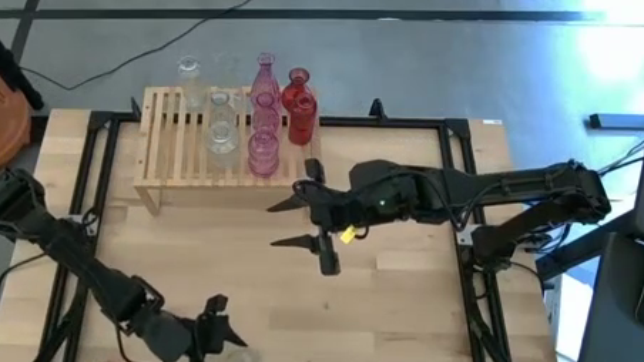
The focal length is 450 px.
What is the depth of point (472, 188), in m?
0.642
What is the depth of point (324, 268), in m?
0.662
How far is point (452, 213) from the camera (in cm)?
65.1
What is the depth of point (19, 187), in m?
0.688
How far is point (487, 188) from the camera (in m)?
0.641
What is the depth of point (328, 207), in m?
0.631
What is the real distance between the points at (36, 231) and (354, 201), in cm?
46.6
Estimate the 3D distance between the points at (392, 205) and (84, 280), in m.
0.476
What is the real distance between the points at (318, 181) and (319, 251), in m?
0.116
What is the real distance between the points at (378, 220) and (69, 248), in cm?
46.6
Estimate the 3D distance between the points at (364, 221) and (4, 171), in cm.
54.5
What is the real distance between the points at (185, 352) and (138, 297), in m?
0.129
